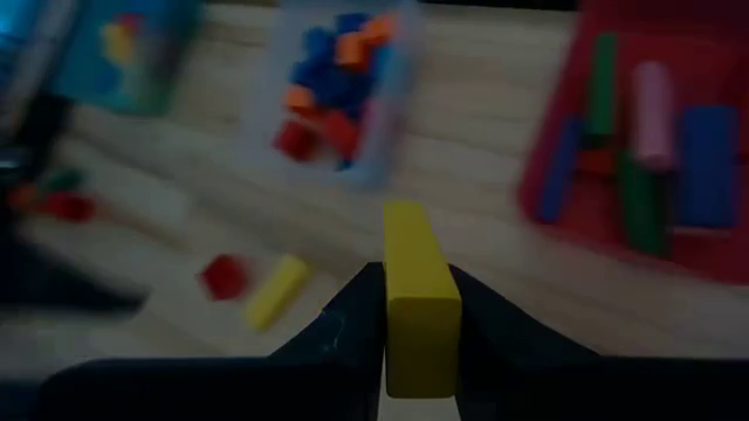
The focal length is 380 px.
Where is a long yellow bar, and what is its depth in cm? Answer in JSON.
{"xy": [417, 297], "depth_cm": 7.8}
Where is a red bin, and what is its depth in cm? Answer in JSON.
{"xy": [720, 268], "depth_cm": 23.5}
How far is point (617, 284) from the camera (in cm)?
25.7
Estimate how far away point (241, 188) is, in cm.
40.0
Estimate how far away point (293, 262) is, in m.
0.34
